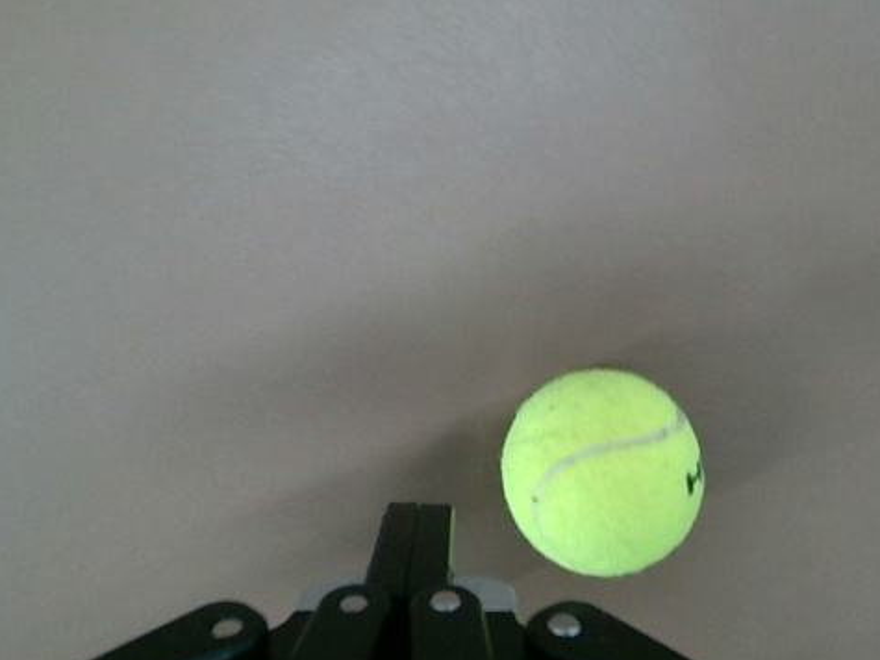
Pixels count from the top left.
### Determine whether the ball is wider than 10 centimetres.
No

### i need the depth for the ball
Roughly 21.4 centimetres

